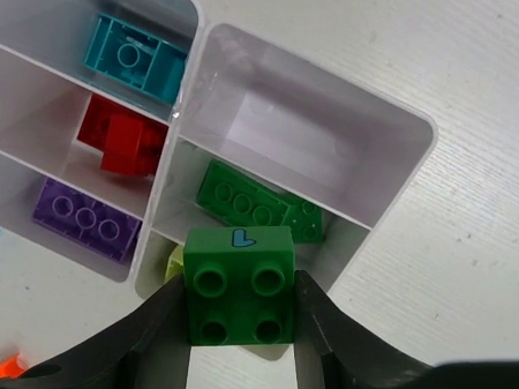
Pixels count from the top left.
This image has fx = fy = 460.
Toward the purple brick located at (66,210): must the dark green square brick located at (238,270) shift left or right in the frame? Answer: left
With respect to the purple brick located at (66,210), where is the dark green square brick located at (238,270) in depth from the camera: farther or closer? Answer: closer
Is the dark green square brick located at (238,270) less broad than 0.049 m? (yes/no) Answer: Yes
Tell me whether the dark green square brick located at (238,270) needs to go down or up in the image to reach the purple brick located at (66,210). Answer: up
